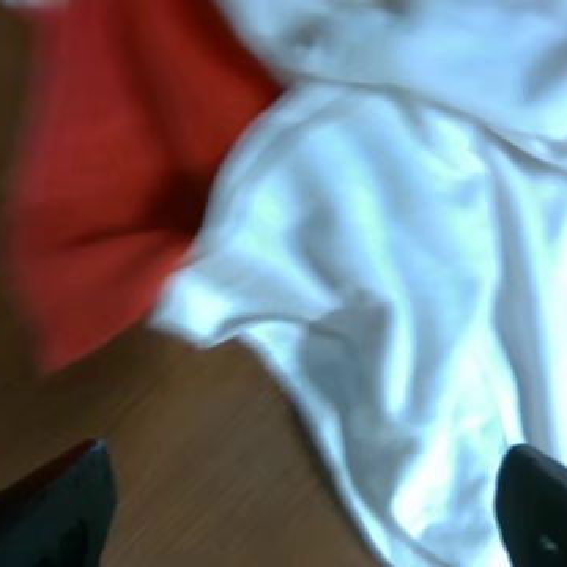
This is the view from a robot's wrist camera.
To be horizontally centred in the photo, the red garment near (153, 88) would need to move right.
Decreasing the gripper's distance from the white cloth near (503, 265) requires a lateral move to the right.
In image terms, the vertical direction the red garment near (153, 88) must move to reach the white cloth near (503, 265) is down.
